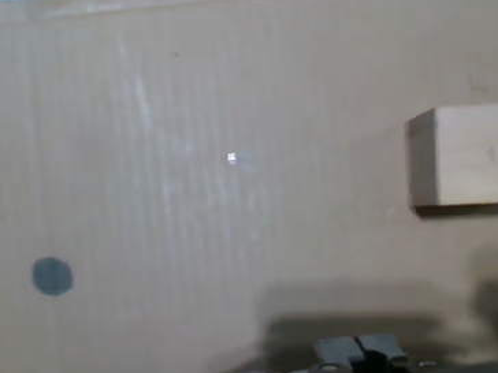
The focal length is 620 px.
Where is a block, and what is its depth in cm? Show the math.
Position in the image: (474, 142)
Edges: (472, 105), (476, 203)
Size in the image = sqrt((476 - 472)**2 + (203 - 105)**2) = 98 px
Physical size ~ 4.8 cm
Depth = focal length * physical size / size in the image = 620 * 4.8 / 98 = 30.4 cm
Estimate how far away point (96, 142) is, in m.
0.35
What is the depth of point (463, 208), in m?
0.35
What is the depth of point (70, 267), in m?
0.34
